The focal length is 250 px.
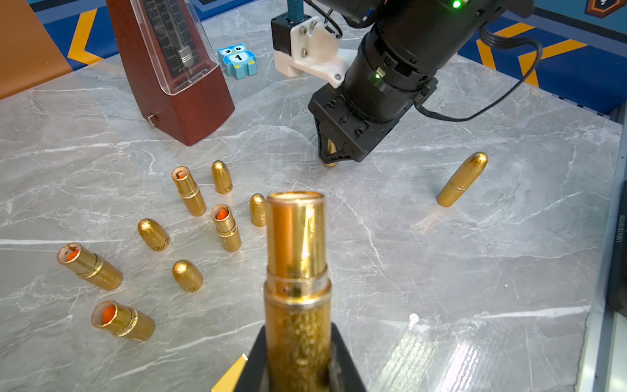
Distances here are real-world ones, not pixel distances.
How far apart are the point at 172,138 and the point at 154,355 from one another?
239 mm

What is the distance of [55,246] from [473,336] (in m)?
0.403

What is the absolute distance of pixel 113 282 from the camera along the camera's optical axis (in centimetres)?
22.0

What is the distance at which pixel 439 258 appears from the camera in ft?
0.891

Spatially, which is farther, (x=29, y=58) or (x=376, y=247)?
(x=29, y=58)

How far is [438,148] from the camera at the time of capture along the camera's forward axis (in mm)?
361

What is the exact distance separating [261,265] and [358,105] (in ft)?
0.545

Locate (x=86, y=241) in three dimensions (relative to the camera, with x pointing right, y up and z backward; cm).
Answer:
(-22.9, -4.4, -24.5)

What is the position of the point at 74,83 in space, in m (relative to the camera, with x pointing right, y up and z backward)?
(-0.376, 0.166, -0.376)

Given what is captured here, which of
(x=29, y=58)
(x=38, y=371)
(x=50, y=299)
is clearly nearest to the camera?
(x=38, y=371)

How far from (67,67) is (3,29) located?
0.266ft

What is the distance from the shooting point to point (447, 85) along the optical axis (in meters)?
0.447

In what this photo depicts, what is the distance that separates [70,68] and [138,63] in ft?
0.925

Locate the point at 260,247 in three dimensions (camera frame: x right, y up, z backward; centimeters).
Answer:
(-5.5, -4.9, -25.9)

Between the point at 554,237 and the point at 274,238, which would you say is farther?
the point at 554,237

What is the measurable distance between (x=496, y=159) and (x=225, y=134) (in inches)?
14.50

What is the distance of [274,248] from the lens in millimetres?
64

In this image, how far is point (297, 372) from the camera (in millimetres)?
65

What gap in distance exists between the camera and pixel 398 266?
0.861ft

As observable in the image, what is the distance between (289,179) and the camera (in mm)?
308

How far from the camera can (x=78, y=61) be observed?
0.422 meters

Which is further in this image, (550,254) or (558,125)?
(558,125)

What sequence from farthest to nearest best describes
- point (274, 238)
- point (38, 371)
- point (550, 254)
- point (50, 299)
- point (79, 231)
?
point (550, 254)
point (79, 231)
point (50, 299)
point (38, 371)
point (274, 238)
